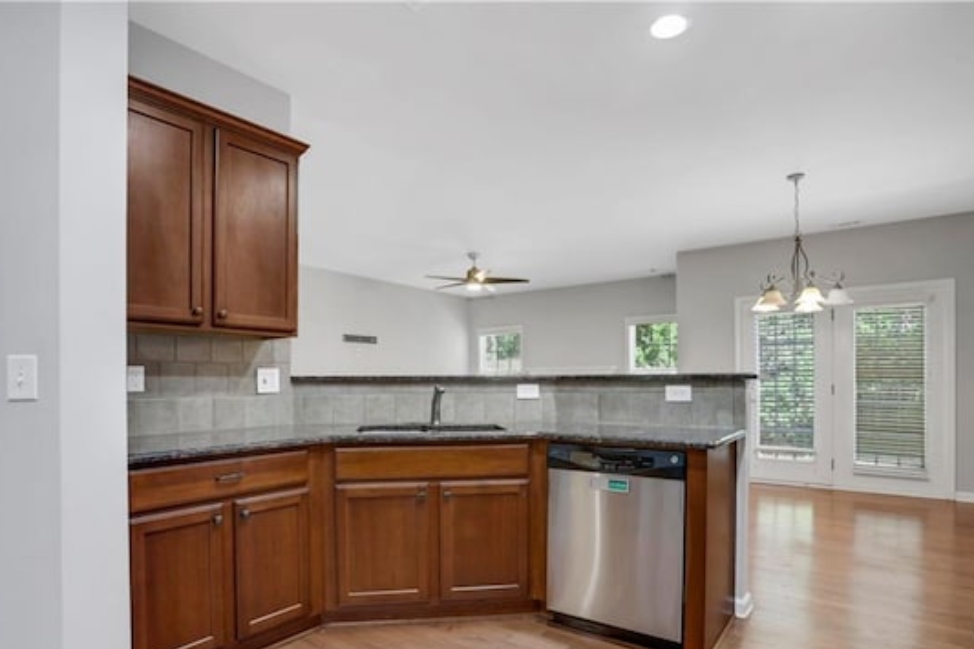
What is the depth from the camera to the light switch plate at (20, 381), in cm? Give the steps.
Edge pixels: (22, 354), (22, 401)
Physical span across the view ≈ 13.9 cm
Apparent span = 401 − 354 = 47 px
Focal length ≈ 560 px
Distance = focal length × physical span ÷ apparent span = 560 × 13.9 ÷ 47 = 165.6 cm
